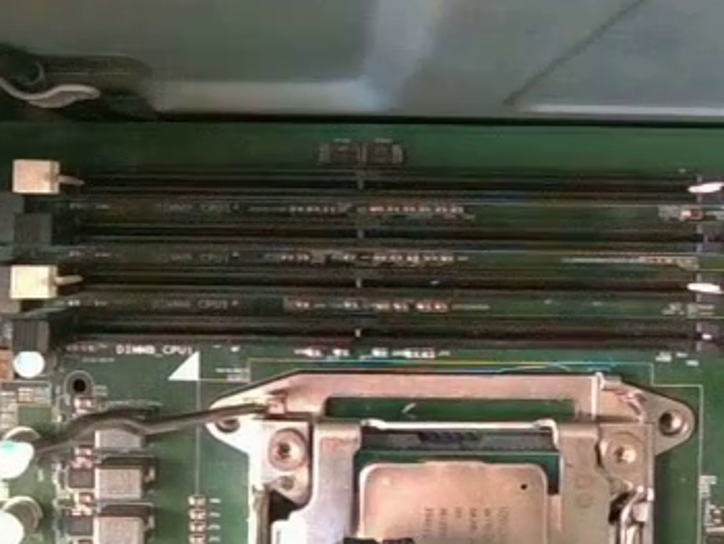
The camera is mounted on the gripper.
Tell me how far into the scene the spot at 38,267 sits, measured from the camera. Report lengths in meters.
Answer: 0.153
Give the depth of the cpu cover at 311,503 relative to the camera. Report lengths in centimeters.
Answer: 16.7
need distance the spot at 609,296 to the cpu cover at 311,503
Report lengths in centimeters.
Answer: 7.5
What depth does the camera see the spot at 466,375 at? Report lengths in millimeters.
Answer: 175
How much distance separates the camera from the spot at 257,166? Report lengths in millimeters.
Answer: 173
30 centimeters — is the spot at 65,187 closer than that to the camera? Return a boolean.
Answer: True
